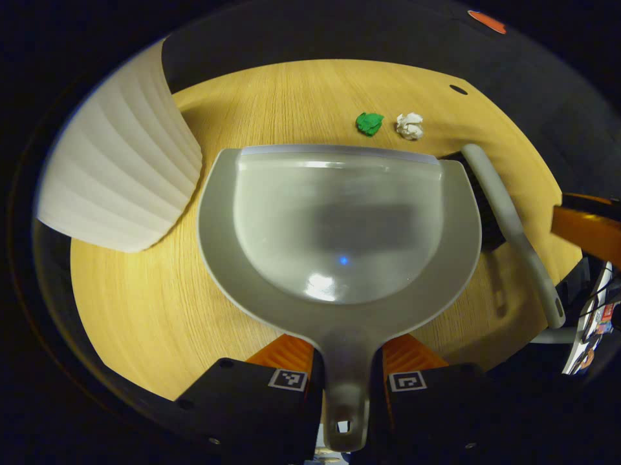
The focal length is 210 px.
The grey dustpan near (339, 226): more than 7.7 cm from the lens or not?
yes
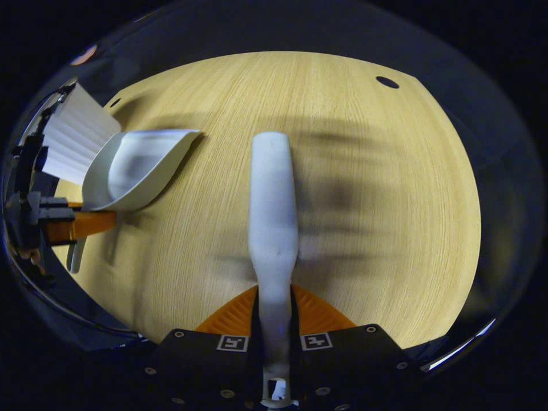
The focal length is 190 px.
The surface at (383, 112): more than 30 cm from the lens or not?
no
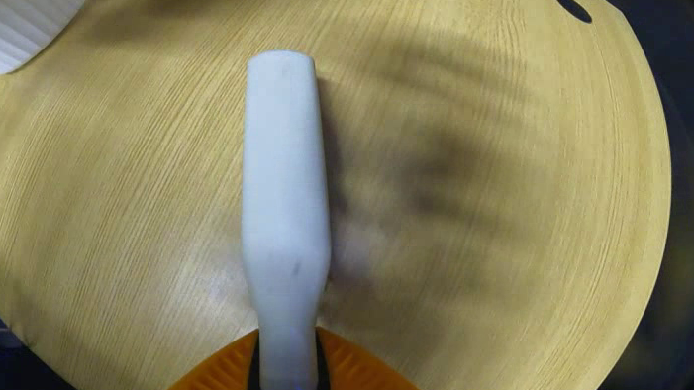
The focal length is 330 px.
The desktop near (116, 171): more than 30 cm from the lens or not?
no
